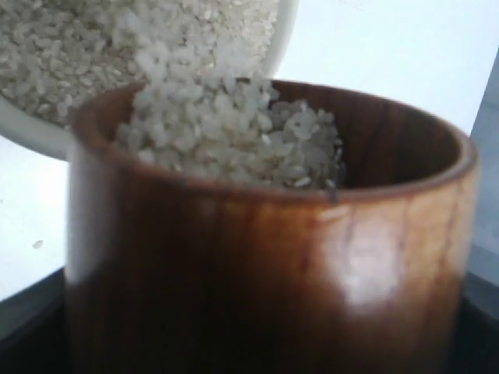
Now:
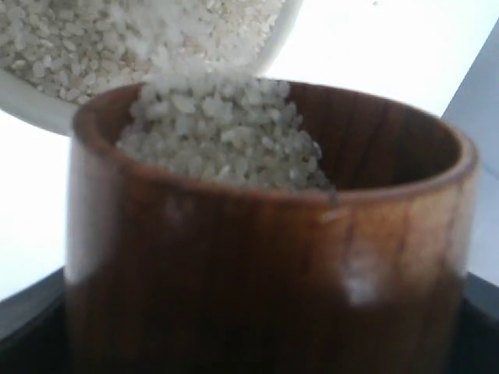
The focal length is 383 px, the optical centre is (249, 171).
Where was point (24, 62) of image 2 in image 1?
[48, 105]
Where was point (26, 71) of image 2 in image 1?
[51, 113]
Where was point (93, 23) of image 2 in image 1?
[103, 54]
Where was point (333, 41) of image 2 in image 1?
[347, 32]
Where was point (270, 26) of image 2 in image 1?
[272, 23]
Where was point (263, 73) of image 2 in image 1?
[276, 71]
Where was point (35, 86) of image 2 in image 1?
[63, 126]
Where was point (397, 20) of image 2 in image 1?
out of view
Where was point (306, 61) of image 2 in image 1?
[323, 58]
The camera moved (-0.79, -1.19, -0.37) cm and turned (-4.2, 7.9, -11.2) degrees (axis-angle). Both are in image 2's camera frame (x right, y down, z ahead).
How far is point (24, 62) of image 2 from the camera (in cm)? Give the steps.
In image 1: (48, 105)
Lens distortion: small
Corrected for the turn = (48, 105) rotated by (4.2, -7.9, 11.2) degrees = (-8, 21)
Disparity in y = 21 - 62 = -41 px
Pixels from centre = 21 - 171 = -150 px
Depth = (focal length × move down - pixels from centre × move ahead) / disparity = (383 × (-1.19) - (-150) × (-0.37)) / (-41) = (-455.77 - 55.5) / (-41) = -511.27 / (-41) = 12.5 cm
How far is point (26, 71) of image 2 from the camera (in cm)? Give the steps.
In image 1: (51, 113)
Lens distortion: small
Corrected for the turn = (51, 113) rotated by (4.2, -7.9, 11.2) degrees = (-6, 31)
Disparity in y = 31 - 71 = -40 px
Pixels from centre = 31 - 171 = -140 px
Depth = (focal length × move down - pixels from centre × move ahead) / disparity = (383 × (-1.19) - (-140) × (-0.37)) / (-40) = (-455.77 - 51.8) / (-40) = -507.57 / (-40) = 12.7 cm
